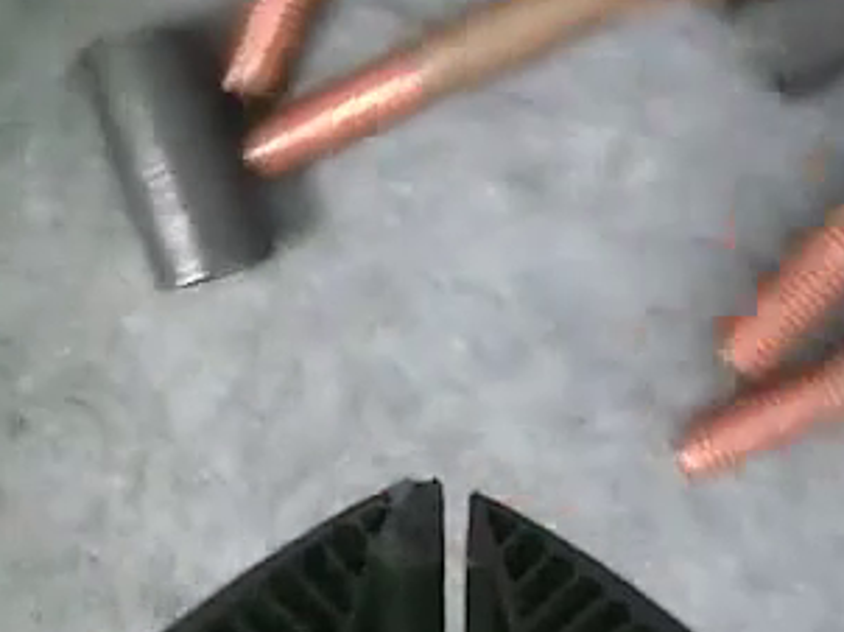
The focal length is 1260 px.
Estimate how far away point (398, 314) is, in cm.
19.1
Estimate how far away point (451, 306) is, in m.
0.190
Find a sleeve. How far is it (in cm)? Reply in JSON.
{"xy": [174, 158], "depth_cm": 17.1}
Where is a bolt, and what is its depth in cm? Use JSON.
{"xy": [487, 40], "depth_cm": 17.3}
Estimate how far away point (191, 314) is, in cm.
19.0
